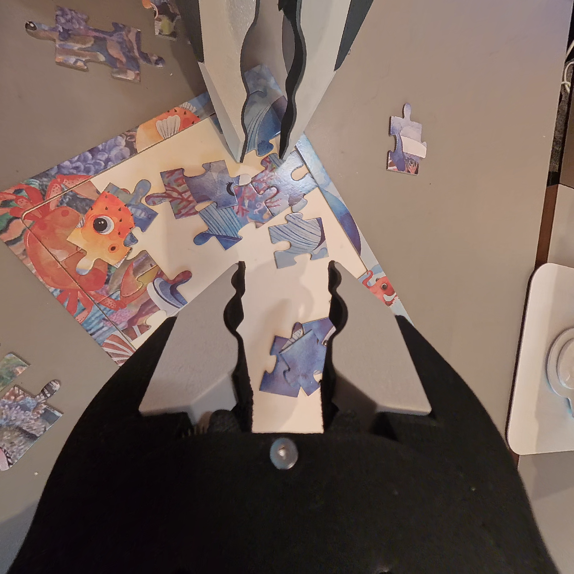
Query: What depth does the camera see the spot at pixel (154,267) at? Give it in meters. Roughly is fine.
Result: About 0.17 m
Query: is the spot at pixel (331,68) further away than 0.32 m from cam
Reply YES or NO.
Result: NO
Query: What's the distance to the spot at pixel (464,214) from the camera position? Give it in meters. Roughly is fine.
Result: About 0.25 m
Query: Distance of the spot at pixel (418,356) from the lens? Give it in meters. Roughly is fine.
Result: About 0.08 m
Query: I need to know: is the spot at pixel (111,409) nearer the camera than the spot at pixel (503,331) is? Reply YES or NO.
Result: YES
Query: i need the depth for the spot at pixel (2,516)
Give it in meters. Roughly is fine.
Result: About 0.16 m
